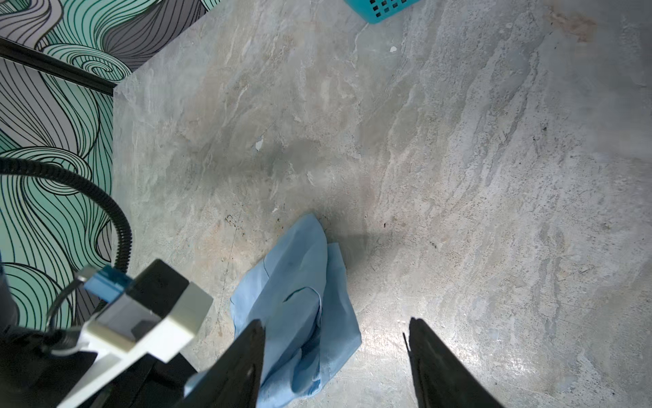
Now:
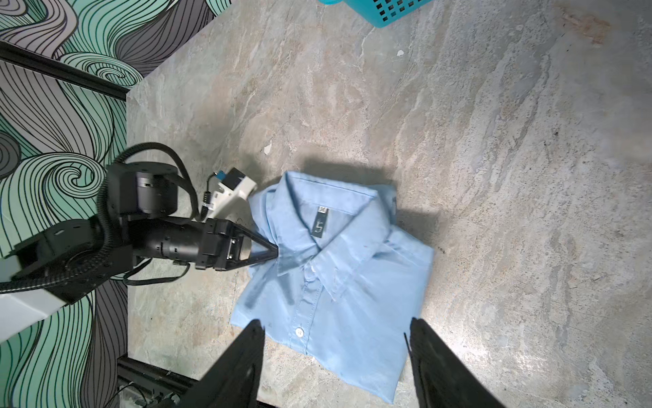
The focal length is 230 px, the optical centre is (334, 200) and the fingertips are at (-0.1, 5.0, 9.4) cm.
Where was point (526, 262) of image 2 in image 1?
[516, 256]
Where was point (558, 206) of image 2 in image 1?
[547, 200]
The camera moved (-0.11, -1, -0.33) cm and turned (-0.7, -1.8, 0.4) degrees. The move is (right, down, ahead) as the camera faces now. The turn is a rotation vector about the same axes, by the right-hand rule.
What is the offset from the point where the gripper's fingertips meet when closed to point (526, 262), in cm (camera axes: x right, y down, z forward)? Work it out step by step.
In image 1: (516, 256)
Lens distortion: small
Without the rotation = (516, 256) rotated by (0.7, 1.8, -0.4) degrees = (528, 253)
Shift in y = 253 - 262 = -9 px, too small to triangulate
Depth by eye: about 22.6 cm
Right of the camera: about 19.0 cm
Down from the camera: about 5.7 cm
From the fingertips = (right, down, depth) - fingertips = (19.0, 5.7, 22.6) - (-0.1, 5.0, 9.4) = (19.1, 0.7, 13.2) cm
Between the fingers? no
